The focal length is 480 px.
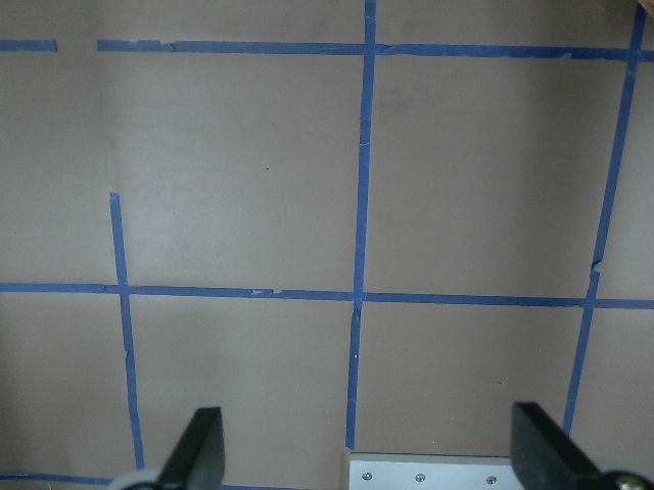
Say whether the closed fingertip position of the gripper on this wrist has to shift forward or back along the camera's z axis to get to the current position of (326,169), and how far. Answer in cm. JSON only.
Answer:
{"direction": "forward", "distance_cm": 29.7}

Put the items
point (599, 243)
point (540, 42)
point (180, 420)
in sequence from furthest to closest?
point (180, 420), point (599, 243), point (540, 42)

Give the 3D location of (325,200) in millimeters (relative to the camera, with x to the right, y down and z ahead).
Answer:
(-4, -44, 465)

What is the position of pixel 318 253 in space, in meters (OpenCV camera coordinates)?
(-0.011, 0.009, 0.480)

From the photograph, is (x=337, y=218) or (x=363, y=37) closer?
(x=363, y=37)

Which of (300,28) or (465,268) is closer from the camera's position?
(300,28)

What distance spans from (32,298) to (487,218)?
1.572 feet

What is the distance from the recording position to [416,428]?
531 mm

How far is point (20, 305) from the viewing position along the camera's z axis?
0.506m

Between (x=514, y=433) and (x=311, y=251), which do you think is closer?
(x=514, y=433)

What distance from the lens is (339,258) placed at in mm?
480

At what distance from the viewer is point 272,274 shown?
0.487 m

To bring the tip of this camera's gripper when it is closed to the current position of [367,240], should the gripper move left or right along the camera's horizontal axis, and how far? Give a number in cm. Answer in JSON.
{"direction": "right", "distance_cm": 2.6}

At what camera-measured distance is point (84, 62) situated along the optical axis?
0.437 metres

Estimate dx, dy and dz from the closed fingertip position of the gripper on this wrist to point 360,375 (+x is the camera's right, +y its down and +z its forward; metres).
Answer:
(0.022, 0.084, 0.355)

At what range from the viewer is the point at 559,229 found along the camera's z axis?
465 millimetres

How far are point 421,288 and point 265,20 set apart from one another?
0.294m

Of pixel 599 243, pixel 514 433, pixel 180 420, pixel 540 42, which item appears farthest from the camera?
pixel 180 420

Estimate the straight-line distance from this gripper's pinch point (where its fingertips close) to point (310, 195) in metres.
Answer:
0.323

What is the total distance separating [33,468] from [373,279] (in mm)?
468

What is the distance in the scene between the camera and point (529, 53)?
0.423 metres

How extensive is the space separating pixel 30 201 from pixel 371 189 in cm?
34.1

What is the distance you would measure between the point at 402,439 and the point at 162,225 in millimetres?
350

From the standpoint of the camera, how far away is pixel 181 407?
53.4 cm

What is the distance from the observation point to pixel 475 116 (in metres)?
0.439

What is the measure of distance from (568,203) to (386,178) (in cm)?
17.7

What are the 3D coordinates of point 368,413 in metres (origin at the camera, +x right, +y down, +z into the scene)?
(0.044, 0.188, 0.528)
